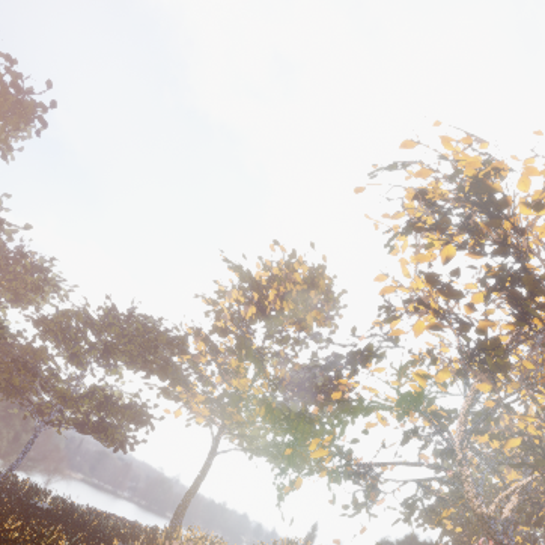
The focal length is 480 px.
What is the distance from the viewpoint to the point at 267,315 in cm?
5044

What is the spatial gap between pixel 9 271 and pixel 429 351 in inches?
1624

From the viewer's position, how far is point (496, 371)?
950 inches

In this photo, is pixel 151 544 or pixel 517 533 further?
pixel 517 533

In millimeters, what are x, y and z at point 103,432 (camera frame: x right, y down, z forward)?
(-15489, 15065, 43617)

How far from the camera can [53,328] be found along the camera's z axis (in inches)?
1709

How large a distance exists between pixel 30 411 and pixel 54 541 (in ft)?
114

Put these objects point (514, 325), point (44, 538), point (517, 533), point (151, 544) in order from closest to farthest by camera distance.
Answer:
point (44, 538) < point (514, 325) < point (151, 544) < point (517, 533)

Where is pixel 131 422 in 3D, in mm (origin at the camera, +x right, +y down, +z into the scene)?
(-13688, 15007, 46431)

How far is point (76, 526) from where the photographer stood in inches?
999

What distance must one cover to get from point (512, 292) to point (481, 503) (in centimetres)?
1324

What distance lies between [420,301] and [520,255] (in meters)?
5.37

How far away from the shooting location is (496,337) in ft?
78.1

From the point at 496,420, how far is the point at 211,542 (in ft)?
66.1

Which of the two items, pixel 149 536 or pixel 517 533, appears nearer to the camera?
pixel 149 536

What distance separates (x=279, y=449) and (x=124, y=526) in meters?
20.9

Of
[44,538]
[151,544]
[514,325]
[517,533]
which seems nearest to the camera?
[44,538]

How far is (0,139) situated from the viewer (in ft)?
128

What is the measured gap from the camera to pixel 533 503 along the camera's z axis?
3842cm

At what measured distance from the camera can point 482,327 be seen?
81.8 feet

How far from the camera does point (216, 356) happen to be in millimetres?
45569

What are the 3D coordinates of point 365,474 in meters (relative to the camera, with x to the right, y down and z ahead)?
(6.45, 14.14, 31.31)

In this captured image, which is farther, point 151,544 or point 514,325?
point 151,544
